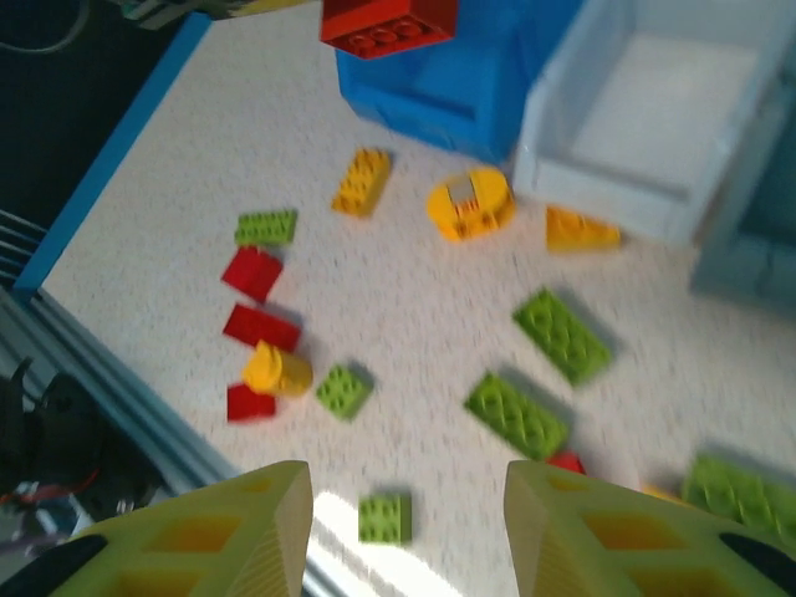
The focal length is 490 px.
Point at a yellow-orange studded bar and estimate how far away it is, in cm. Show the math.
Pixel: (361, 180)
Edges: (348, 214), (378, 150)
Size in the image = √((378 - 348)² + (214 - 150)²) = 71 px
Physical size ≈ 6.2 cm
Distance = focal length · physical size / size in the image = 490 · 6.2 / 71 = 42.8 cm
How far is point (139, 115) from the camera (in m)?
0.65
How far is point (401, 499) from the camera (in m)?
0.33
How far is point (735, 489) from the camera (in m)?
0.25
